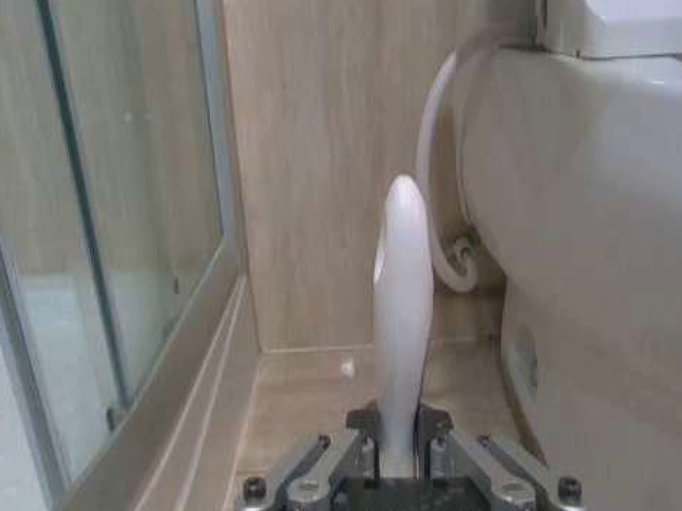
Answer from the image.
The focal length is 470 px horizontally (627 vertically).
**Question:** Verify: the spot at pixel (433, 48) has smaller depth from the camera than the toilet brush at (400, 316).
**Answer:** no

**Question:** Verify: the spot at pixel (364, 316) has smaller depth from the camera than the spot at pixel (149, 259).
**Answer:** no

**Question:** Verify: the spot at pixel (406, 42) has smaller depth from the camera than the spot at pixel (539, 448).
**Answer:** no

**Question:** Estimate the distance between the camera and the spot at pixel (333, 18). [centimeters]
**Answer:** 71.9 cm

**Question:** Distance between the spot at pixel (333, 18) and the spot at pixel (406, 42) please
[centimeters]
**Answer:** 11.4 cm

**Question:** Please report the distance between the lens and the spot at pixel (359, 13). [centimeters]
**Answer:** 71.8 cm

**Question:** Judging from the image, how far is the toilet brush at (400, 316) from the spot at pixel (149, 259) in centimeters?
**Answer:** 43.9 cm

